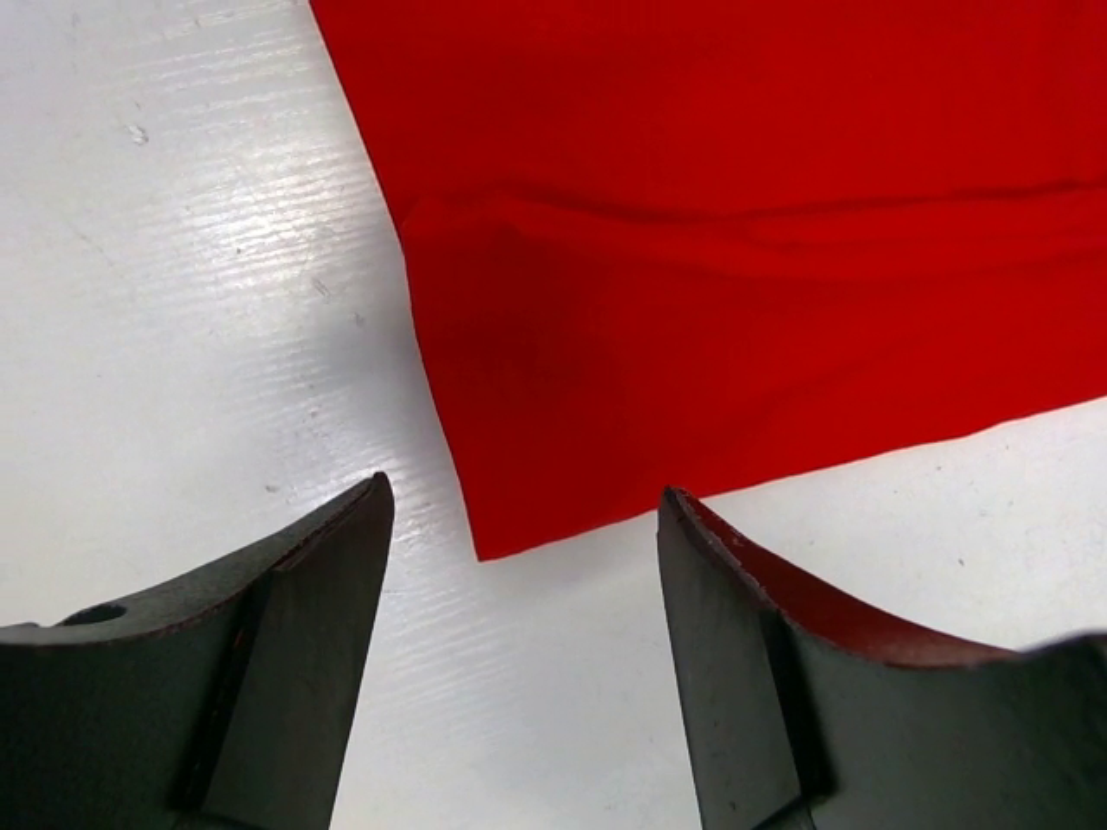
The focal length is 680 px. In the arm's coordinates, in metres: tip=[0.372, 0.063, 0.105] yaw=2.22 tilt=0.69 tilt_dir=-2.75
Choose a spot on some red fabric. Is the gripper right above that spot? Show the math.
Red fabric: pixel (732, 242)
Spot straight below the gripper: (483, 415)
Error right in the picture ≈ 0.089 m
Error up in the picture ≈ 0.059 m
Picture right, in the arm's axes = (cos(yaw), sin(yaw)) = (cos(2.22), sin(2.22)) = (-0.605, 0.797)
Picture up, in the arm's axes = (-sin(yaw), cos(yaw)) = (-0.797, -0.605)
Move = error right × picture right + error up × picture up = 0.089 × (-0.605, 0.797) + 0.059 × (-0.797, -0.605) = (-0.101, 0.035) m
Goal = tip + move = (0.372, 0.063) + (-0.101, 0.035) = (0.271, 0.098) m
Length of the move = √((-0.101)² + 0.035²) = 0.107 m
Lined up (within 0.02 m)? 0.107 ≥ 0.02, so no
